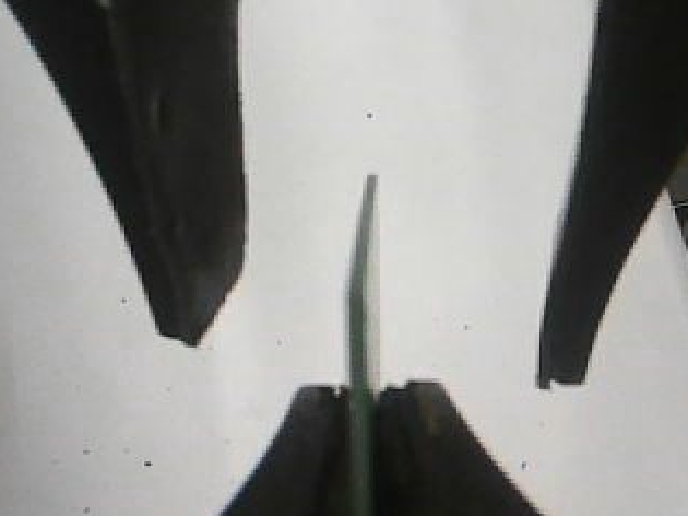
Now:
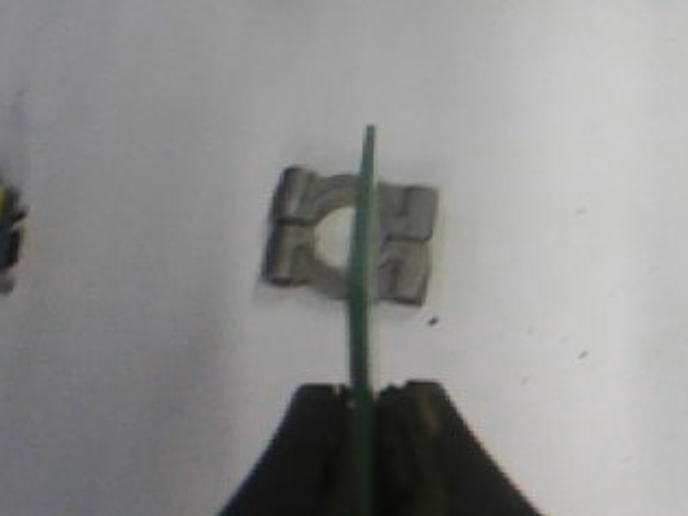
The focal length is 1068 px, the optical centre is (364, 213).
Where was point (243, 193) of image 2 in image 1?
out of view
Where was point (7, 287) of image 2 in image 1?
out of view
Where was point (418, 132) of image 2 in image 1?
out of view
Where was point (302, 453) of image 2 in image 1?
on the gripper
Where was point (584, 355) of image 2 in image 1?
[149, 462]
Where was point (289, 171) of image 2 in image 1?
out of view
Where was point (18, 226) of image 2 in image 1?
out of view
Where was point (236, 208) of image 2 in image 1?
out of view
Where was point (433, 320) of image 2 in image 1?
out of view
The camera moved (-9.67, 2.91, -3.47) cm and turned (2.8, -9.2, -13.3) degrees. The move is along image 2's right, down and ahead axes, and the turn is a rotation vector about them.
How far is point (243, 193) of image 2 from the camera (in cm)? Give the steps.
Match in image 1: out of view, so can't triangulate
Estimated depth ≈ 36.4 cm
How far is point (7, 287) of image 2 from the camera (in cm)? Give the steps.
Match in image 1: out of view, so can't triangulate
Estimated depth ≈ 35.3 cm
